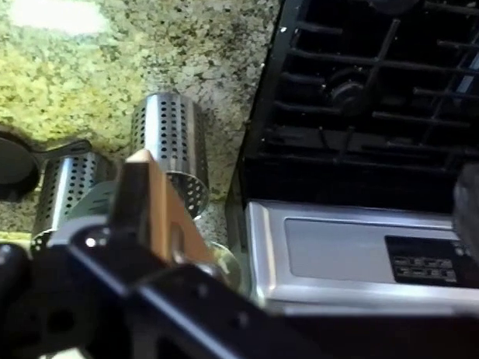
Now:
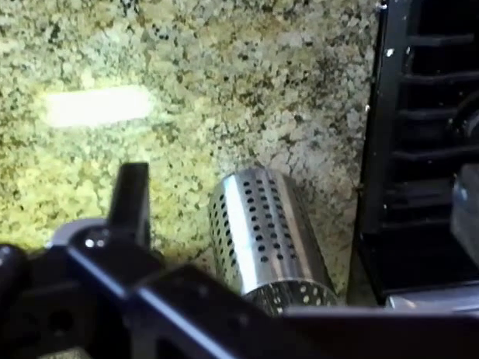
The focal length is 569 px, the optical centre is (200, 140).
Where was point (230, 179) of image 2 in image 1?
[153, 97]
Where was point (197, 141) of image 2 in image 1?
[133, 63]
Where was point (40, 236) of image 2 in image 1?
out of view
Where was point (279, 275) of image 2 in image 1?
[173, 169]
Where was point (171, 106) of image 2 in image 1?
[117, 34]
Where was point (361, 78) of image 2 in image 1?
[261, 43]
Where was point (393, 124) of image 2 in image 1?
[278, 81]
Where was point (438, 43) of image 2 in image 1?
[316, 30]
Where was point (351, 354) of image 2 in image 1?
on the gripper
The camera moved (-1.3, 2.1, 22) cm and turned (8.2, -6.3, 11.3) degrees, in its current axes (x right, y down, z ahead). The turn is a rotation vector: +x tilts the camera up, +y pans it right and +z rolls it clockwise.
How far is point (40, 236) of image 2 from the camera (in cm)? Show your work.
Match in image 1: out of view, so can't triangulate
Estimated depth: about 73.0 cm
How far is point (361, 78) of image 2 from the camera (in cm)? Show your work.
Match in image 1: (261, 43)
Lens distortion: small
With the camera's turn undone = (261, 43) rotated by (-8.2, 6.3, -11.3) degrees = (311, 108)
Disparity in x = 311 - 361 = -50 px
Pixels from centre = 311 - 200 = 111 px
Depth = (focal length * move right - pixels from centre * move ahead) / disparity = (569 * (-1.3) - 111 * 22) / (-50) = (-739.7 - 2442) / (-50) = -3181.7 / (-50) = 63.6 cm
